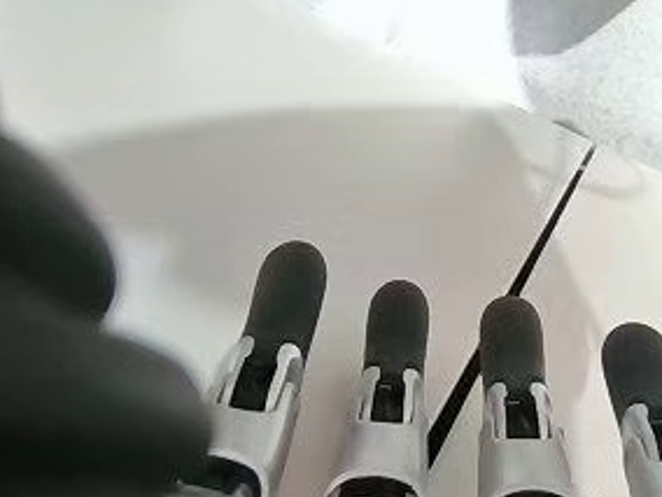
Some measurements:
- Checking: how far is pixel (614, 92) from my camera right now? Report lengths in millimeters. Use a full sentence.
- Relative to the camera, pixel (614, 92) sits at a depth of 536 millimetres.
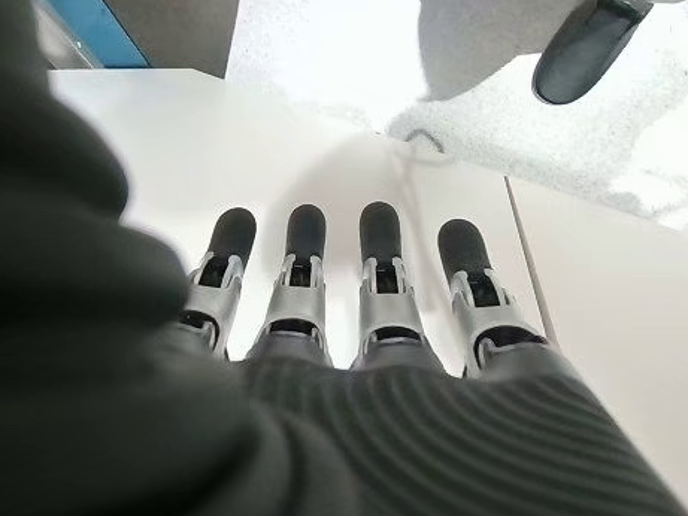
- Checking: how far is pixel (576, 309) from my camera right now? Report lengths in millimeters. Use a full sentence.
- Relative to the camera, pixel (576, 309) sits at a depth of 256 millimetres.
